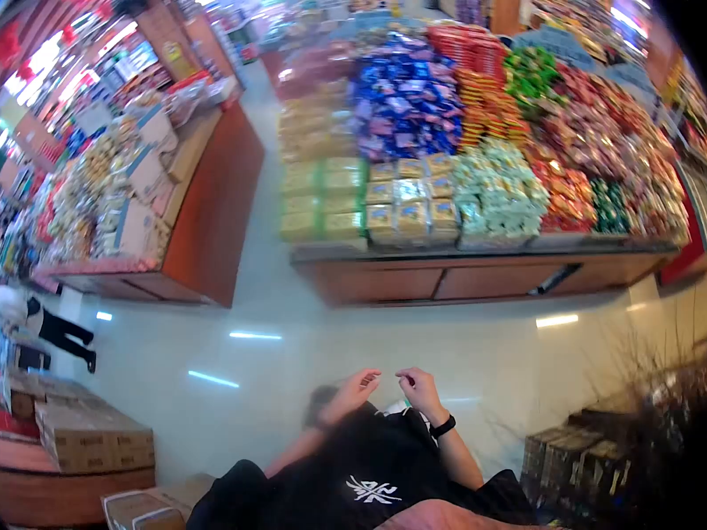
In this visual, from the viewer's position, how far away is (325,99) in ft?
2.619

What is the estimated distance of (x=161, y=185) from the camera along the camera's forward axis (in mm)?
1099

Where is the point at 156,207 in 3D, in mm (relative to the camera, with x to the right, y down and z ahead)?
(-981, -297, 1081)

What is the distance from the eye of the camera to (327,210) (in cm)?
79.9

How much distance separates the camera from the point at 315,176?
0.802 m

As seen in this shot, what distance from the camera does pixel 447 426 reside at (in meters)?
0.473

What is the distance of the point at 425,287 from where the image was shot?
1.273m

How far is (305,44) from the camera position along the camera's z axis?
830 millimetres

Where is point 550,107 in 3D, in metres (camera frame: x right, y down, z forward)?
(0.807, -0.617, 0.727)

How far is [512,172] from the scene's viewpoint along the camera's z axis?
2.247 ft

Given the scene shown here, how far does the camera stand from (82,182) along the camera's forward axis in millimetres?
843

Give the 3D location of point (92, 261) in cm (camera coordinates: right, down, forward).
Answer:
(-154.9, -2.5, 105.5)

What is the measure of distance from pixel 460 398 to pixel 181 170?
244.2 cm

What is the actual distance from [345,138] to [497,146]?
0.501 meters

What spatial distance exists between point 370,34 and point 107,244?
1559 mm

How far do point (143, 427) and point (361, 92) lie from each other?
2.723 metres
